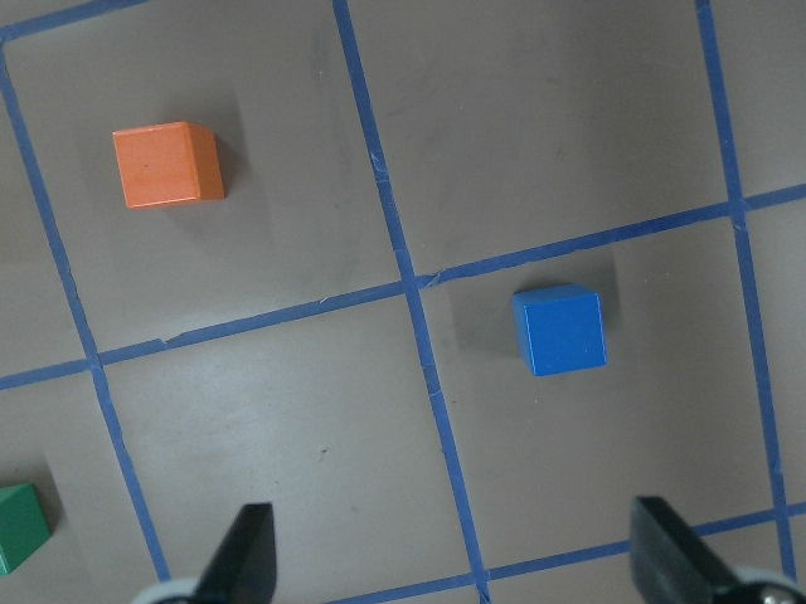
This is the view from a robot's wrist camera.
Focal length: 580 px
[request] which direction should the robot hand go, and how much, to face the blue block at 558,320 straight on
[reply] Adjust 8.6cm right and 2.6cm up.
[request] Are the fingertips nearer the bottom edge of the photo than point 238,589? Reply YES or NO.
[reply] NO.
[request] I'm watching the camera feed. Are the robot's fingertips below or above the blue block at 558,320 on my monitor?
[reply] In the frame, the robot's fingertips are below the blue block at 558,320.
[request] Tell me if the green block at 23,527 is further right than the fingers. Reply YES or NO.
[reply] NO.
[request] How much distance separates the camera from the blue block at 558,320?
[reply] Looks like 37.8cm.
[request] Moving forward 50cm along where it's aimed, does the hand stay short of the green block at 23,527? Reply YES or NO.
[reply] NO.
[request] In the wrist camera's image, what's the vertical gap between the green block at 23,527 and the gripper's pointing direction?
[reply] Estimate: 13.9cm down.
